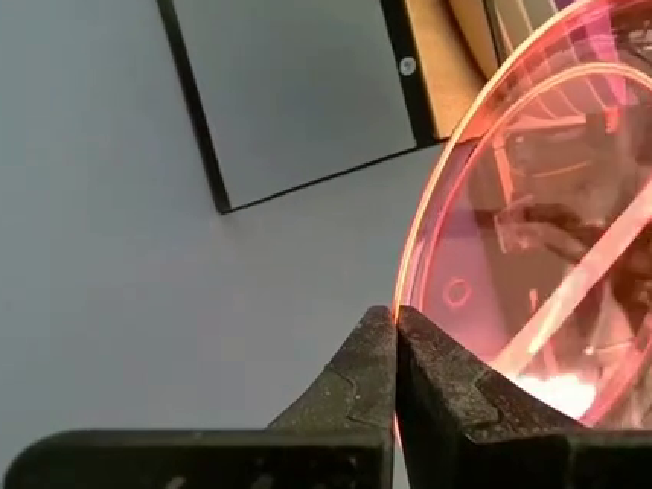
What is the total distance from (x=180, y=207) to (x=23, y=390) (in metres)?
0.117

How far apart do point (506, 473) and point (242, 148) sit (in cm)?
29.5

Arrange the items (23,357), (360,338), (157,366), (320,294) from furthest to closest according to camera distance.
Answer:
(320,294) → (157,366) → (23,357) → (360,338)

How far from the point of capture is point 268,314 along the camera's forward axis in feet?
1.031

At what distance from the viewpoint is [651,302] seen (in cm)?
18.2

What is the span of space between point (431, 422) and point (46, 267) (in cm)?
20.3

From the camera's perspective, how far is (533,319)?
6.05 inches

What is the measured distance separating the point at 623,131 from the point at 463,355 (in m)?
0.125

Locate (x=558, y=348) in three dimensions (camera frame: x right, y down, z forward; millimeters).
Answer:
(78, 35, 161)

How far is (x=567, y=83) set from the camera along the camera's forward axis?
143mm

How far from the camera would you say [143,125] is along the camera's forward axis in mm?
268

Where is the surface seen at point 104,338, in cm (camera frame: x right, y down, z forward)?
(-10.3, 4.4, 23.2)

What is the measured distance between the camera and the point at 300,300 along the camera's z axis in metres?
0.339

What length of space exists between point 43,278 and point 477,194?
185mm

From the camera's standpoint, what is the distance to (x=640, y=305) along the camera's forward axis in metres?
0.180

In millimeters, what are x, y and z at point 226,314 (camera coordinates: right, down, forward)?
(-57, 41, 288)

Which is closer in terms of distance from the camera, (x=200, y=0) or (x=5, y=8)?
(x=5, y=8)

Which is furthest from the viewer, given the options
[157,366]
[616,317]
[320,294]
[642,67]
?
[320,294]

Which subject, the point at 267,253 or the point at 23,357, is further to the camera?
the point at 267,253

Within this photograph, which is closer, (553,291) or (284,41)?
(553,291)

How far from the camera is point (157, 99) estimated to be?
0.277 m

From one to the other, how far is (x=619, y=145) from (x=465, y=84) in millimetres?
89

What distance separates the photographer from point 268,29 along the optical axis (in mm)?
359
